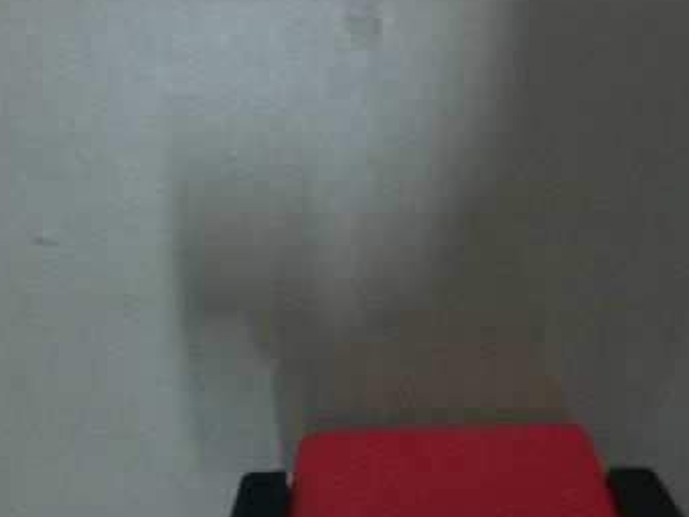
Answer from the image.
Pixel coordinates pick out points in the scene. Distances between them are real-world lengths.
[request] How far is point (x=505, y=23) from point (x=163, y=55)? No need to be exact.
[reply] 5 cm
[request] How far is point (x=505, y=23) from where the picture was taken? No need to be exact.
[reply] 14 cm
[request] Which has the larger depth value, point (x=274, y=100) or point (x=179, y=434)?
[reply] point (x=179, y=434)
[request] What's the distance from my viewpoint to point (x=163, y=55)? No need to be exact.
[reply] 15 cm
